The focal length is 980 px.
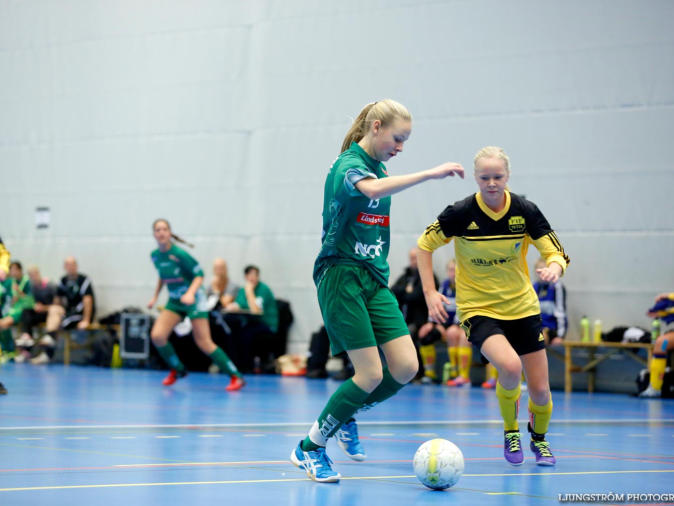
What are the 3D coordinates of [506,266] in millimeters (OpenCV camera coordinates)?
(997, 79, 5804)

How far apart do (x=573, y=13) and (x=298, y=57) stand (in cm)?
487

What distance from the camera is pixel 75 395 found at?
1085 centimetres

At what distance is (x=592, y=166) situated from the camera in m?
13.9

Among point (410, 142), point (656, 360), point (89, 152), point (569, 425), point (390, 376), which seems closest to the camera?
point (390, 376)

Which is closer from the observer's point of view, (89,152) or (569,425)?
(569,425)

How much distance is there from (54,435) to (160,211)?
11660mm

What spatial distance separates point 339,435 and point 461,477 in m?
0.78

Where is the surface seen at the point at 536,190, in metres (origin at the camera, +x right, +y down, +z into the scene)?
(2.90, -0.92, 14.36)

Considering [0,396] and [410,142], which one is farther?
[410,142]

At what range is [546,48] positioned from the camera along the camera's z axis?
14.3m

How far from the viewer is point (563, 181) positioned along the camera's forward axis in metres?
14.1

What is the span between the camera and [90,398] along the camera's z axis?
34.6ft

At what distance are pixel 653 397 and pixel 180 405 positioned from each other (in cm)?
611

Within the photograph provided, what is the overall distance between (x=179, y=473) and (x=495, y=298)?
6.83 ft

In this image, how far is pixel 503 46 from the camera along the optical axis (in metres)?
14.7

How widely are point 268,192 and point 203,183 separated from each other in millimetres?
1451

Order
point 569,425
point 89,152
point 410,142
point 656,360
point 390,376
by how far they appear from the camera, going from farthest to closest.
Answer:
point 89,152 → point 410,142 → point 656,360 → point 569,425 → point 390,376

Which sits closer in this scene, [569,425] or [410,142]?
[569,425]

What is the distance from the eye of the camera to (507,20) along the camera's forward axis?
1466cm

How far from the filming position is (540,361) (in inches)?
226

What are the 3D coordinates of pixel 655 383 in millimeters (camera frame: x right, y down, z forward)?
(3976, 1634, 12342)

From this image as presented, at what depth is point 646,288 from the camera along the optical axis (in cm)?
1352
